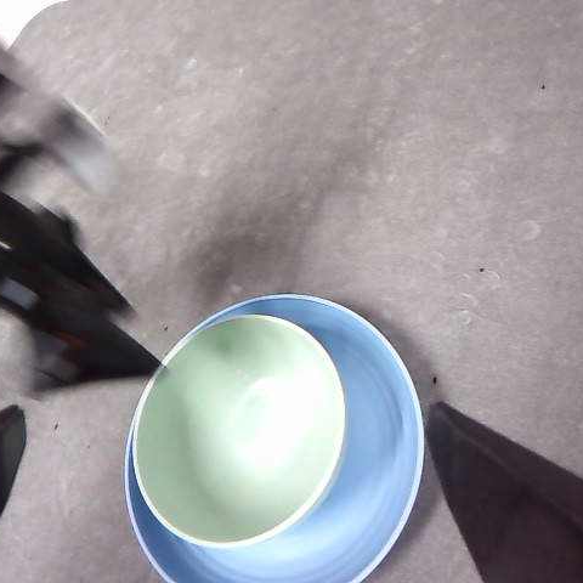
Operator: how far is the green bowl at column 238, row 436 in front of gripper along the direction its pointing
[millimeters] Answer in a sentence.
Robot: To be level with the green bowl at column 238, row 436, the gripper must still advance 208 millimeters.
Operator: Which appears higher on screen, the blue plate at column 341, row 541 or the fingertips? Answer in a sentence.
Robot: In the picture, the fingertips appear higher than the blue plate at column 341, row 541.
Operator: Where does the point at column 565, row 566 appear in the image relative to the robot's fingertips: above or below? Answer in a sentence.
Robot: The point at column 565, row 566 appears below the robot's fingertips in the image.
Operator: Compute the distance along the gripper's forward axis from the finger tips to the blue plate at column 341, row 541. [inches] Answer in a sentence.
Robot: In the pointing direction, the distance still to close between the jaws and the blue plate at column 341, row 541 is 5.3 inches.
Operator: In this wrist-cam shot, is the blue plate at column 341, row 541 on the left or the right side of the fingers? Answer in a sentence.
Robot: To center on the blue plate at column 341, row 541, the arm must translate right.
